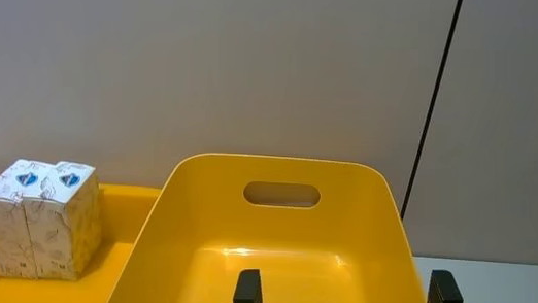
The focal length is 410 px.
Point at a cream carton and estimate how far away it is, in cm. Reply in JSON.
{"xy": [64, 222], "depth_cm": 35.0}
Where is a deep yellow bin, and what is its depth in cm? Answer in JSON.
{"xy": [343, 300], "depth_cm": 42.0}
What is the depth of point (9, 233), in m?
0.35
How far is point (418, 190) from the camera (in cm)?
43.5
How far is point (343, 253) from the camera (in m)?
0.46
